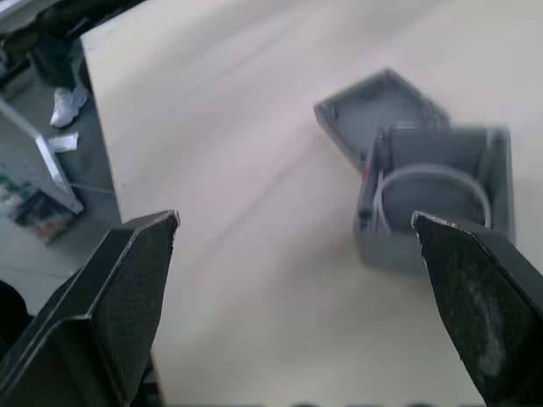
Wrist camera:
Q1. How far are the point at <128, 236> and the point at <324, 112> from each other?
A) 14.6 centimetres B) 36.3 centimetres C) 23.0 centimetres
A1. C)

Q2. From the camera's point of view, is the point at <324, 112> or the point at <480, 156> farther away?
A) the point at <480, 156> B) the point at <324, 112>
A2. B)

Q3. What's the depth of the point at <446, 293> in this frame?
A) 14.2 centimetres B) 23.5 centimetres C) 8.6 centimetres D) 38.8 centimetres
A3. C)

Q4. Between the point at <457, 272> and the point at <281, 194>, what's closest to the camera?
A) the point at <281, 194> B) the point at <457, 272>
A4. B)

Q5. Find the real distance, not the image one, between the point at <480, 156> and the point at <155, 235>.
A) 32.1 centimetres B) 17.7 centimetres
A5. B)

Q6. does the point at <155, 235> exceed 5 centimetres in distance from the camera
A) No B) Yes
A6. B)

